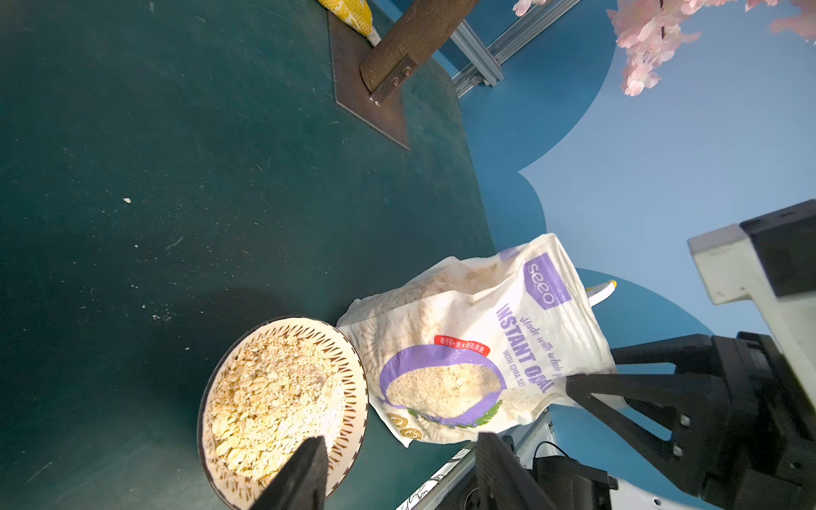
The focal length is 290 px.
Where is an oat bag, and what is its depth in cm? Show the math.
Location: (471, 342)
Endpoints: (441, 261), (511, 426)
Size in the image = sqrt((511 - 441)^2 + (426 - 261)^2) = 179 px
Actual size: about 13.6 cm
Depth = focal length * actual size / size in the image = 290 * 13.6 / 179 = 22.0 cm
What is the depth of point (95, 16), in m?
0.197
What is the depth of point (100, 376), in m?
0.161
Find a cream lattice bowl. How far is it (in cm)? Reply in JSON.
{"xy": [307, 332], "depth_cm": 21.4}
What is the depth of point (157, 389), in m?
0.177
